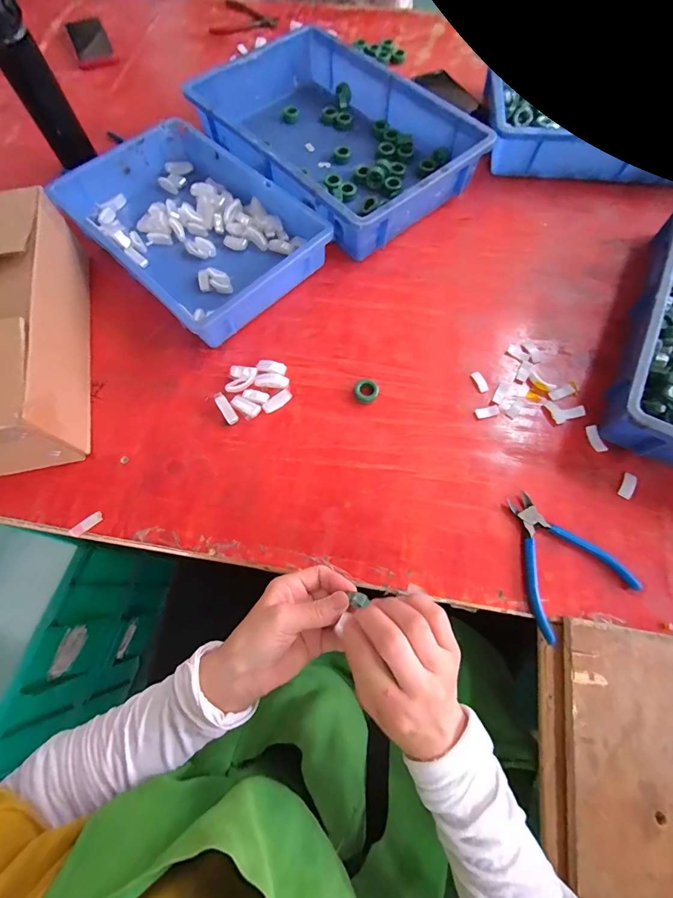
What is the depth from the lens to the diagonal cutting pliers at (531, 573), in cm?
40.9
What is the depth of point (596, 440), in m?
0.46
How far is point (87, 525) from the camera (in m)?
0.43
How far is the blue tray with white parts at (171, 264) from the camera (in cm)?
55.8
